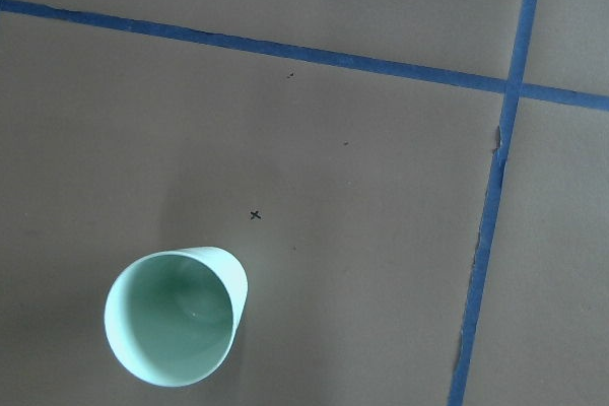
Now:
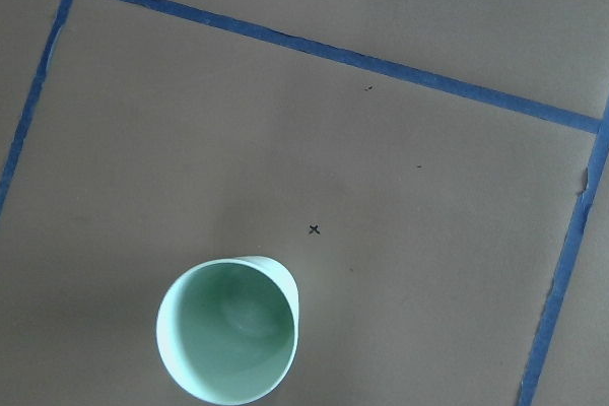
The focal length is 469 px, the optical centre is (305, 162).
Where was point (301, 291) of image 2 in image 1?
[249, 274]
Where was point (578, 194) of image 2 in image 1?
[493, 151]
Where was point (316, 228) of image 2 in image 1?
[256, 214]
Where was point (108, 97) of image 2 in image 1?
[42, 113]
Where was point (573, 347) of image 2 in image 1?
[504, 293]
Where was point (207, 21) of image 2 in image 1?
[129, 28]
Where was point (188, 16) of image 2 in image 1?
[110, 25]
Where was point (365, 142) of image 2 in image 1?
[293, 126]
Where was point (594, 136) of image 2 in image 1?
[502, 96]
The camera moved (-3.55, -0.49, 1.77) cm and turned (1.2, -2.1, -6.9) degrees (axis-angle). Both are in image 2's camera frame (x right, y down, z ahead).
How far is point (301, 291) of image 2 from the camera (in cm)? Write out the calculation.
In image 1: (249, 274)
Lens distortion: small
Corrected for the turn = (249, 274) rotated by (-1.2, 2.1, 6.9) degrees = (252, 277)
Disparity in x = 252 - 301 = -49 px
Pixels from centre = 252 - 305 = -53 px
Depth = (focal length * move right - pixels from centre * move ahead) / disparity = (469 * (-3.55) - (-53) * 1.77) / (-49) = (-1664.95 - (-93.81)) / (-49) = -1571.14 / (-49) = 32.1 cm
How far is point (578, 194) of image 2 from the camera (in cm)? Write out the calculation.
In image 1: (493, 151)
Lens distortion: small
Corrected for the turn = (493, 151) rotated by (-1.2, 2.1, 6.9) degrees = (513, 185)
Disparity in x = 513 - 578 = -65 px
Pixels from centre = 513 - 305 = 208 px
Depth = (focal length * move right - pixels from centre * move ahead) / disparity = (469 * (-3.55) - 208 * 1.77) / (-65) = (-1664.95 - 368.16) / (-65) = -2033.11 / (-65) = 31.3 cm
